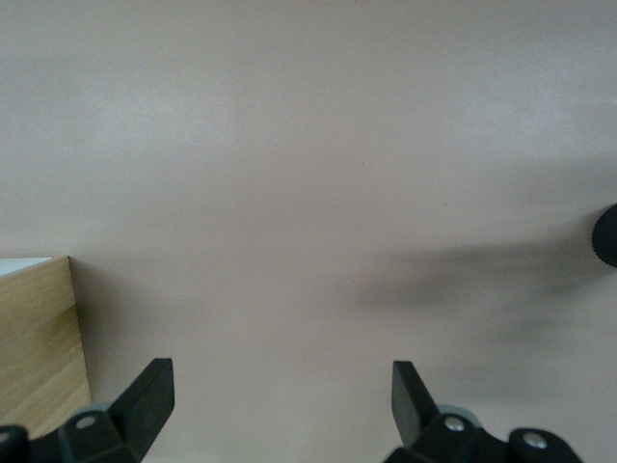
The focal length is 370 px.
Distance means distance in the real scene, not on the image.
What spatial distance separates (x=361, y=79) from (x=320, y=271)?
26.9 cm

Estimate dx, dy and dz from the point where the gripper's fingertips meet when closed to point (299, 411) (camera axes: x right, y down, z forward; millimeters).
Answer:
(-7, 222, 422)

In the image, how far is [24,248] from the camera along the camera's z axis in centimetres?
54.0

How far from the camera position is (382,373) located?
571 mm

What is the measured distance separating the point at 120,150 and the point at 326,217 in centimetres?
30.1

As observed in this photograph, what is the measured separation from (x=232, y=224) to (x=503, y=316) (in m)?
0.420

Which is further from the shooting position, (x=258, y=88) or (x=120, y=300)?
(x=120, y=300)

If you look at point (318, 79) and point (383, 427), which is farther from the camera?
point (383, 427)

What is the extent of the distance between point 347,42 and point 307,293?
0.347 metres

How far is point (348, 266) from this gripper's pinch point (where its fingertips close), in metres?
0.382

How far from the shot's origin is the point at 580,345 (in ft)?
1.826

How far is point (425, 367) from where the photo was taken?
56.7cm

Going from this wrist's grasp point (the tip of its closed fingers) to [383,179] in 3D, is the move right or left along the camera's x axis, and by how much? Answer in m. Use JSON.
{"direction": "right", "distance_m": 0.111}

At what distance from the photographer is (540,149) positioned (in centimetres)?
50.5

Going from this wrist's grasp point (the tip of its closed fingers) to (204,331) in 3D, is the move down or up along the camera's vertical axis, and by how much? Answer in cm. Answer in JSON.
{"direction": "down", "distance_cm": 8.9}

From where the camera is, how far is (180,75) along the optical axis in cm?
49.4

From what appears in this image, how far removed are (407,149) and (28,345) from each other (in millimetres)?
556

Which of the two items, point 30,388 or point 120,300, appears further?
point 120,300

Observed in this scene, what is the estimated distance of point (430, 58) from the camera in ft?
1.594

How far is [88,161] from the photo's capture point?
517 mm

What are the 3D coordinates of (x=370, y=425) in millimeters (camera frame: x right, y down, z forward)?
(95, 306, 588)

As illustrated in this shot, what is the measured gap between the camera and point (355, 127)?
0.504 metres

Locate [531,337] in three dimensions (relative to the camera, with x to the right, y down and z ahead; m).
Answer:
(0.331, 0.156, 0.555)

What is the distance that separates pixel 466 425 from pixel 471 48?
509 millimetres

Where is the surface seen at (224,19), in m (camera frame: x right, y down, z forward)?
(-0.113, -0.277, 0.481)
